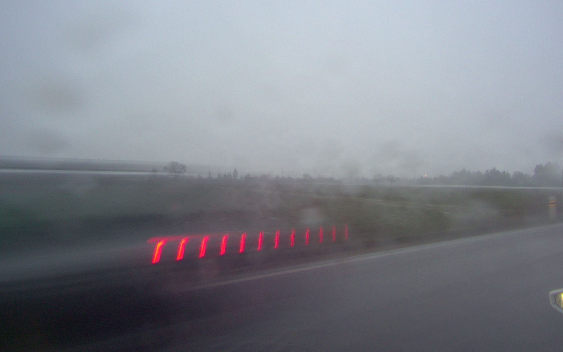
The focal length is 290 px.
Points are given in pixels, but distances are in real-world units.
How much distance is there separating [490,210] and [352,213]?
95.9ft

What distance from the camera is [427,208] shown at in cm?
2798

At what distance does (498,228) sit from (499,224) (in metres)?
1.10

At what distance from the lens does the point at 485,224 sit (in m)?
11.1

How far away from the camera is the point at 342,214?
272cm

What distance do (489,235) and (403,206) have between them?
2323cm

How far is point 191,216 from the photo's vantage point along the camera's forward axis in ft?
9.83

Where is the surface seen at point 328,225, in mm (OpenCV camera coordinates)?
(402, 409, 2601)

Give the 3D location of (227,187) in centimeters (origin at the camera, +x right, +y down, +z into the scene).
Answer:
(-43, 7, 221)

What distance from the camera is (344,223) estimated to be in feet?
8.99

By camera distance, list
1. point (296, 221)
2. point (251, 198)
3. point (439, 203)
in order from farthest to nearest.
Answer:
point (439, 203) → point (296, 221) → point (251, 198)

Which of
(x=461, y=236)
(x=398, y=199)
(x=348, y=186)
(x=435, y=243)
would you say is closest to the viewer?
(x=348, y=186)

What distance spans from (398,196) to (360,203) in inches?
1732

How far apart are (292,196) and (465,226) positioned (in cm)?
1031

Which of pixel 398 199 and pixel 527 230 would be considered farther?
pixel 398 199

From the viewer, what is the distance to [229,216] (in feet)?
7.29

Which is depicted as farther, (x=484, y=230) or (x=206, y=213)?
(x=484, y=230)

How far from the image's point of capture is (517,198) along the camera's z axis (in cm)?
2463

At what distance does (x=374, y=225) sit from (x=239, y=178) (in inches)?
59.6

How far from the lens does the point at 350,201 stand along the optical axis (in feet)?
9.59

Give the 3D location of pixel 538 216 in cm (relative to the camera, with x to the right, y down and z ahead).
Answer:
(1218, 174, 1380)

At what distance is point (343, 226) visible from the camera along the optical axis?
268 cm

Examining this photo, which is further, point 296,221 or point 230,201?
point 296,221
